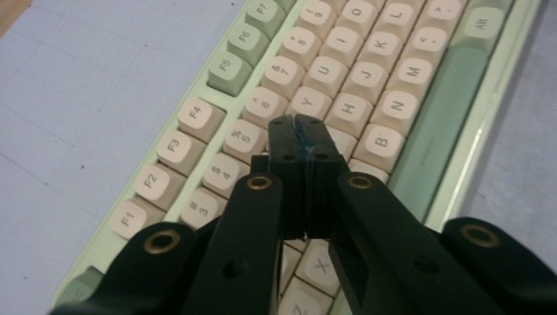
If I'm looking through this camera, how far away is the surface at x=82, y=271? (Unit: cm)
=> 13.0 cm
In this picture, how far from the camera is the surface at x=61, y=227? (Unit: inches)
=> 7.0 in
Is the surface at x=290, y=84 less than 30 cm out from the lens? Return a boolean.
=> true
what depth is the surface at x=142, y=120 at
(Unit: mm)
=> 193 mm
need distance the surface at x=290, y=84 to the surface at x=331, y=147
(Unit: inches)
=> 2.3 in
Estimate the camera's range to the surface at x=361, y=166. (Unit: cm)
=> 12.0 cm
